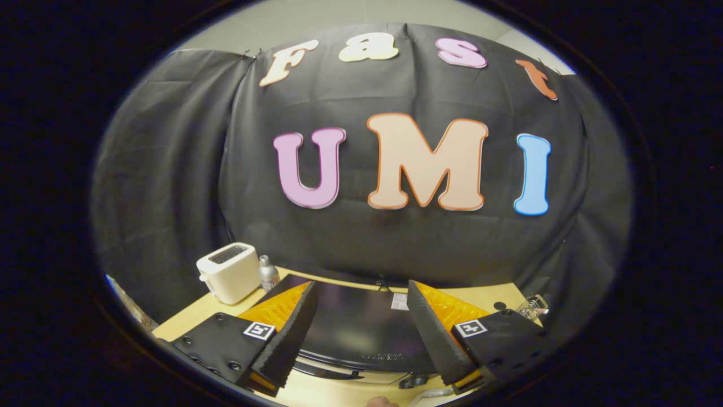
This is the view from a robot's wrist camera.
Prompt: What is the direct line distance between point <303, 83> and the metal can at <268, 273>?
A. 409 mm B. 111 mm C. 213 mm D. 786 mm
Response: D.

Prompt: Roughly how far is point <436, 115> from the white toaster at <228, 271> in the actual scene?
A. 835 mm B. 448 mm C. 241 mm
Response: A.

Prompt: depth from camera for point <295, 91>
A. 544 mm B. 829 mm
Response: A.

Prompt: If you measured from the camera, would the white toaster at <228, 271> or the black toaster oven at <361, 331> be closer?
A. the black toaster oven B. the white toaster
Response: A.

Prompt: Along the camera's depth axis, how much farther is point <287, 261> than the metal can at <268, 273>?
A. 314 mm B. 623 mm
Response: A.

